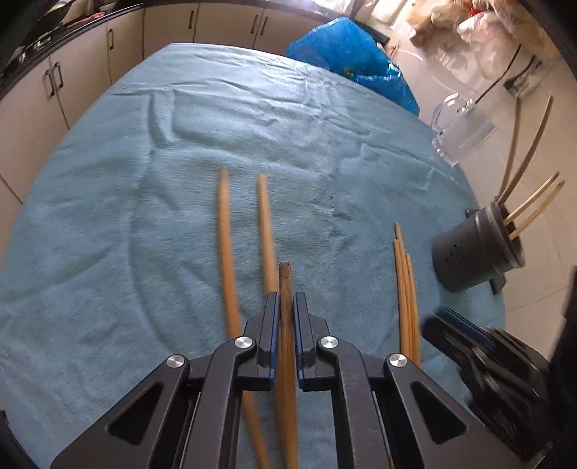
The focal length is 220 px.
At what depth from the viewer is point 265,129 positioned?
0.21 m

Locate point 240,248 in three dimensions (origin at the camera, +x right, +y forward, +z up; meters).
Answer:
(-0.032, 0.151, -0.005)

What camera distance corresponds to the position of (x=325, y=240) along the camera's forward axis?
176mm

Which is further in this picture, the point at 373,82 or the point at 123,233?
the point at 373,82

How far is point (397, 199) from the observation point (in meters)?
0.23

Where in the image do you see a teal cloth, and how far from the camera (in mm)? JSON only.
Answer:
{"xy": [216, 126], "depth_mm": 193}

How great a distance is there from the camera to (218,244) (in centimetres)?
14.7

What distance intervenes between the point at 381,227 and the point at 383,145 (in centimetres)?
15.1

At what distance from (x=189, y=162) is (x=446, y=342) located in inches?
9.30

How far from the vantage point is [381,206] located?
21.7 centimetres

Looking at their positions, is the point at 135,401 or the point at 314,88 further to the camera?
the point at 314,88

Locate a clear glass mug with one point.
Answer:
(458, 130)

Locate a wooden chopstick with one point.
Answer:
(284,285)

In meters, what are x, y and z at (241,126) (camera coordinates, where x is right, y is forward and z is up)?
(-0.047, 0.203, 0.119)

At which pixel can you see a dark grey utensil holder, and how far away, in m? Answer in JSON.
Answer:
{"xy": [476, 248], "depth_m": 0.160}

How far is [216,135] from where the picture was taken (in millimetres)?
187

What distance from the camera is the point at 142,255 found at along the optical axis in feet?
0.41

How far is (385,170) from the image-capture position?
0.25m

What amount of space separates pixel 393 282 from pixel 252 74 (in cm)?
33.6

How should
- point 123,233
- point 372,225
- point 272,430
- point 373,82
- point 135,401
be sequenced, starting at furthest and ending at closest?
1. point 373,82
2. point 372,225
3. point 123,233
4. point 272,430
5. point 135,401

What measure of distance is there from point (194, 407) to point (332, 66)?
2.576 feet

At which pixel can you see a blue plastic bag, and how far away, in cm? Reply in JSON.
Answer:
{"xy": [353, 61], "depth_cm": 51.5}
